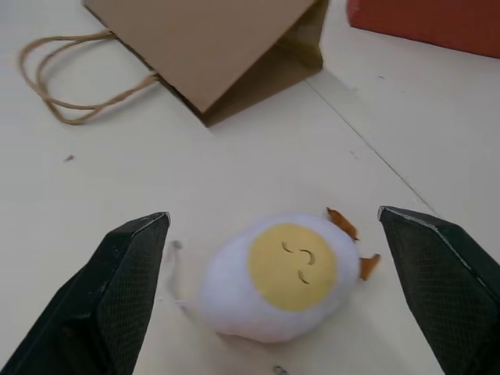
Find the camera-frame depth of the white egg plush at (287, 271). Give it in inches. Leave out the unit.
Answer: 6.1
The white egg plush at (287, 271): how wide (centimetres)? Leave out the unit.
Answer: 6.1
